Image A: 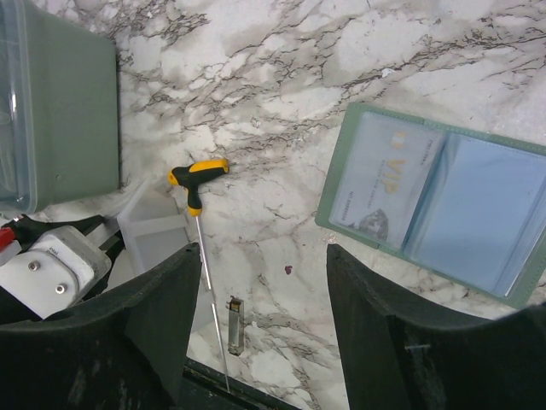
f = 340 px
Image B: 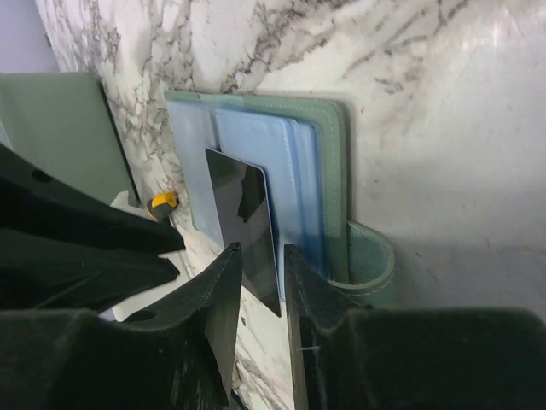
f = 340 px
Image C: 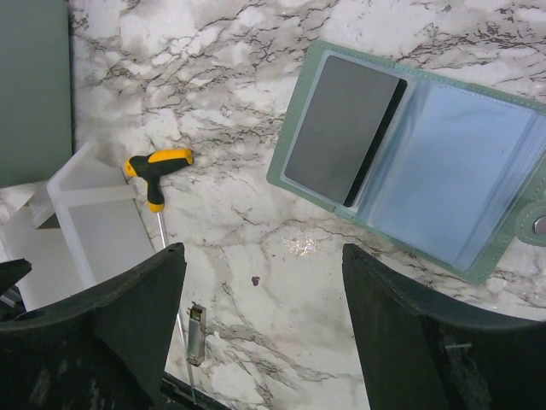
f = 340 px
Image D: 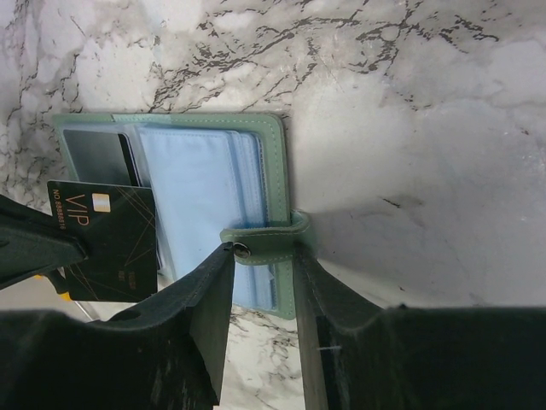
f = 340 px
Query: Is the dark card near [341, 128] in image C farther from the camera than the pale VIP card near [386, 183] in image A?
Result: no
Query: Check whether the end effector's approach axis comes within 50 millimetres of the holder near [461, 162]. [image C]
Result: no
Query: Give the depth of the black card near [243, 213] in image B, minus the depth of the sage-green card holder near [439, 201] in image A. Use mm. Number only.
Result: -69
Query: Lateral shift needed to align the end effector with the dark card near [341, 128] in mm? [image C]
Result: 49 to the right
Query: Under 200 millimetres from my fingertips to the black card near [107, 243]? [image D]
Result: yes
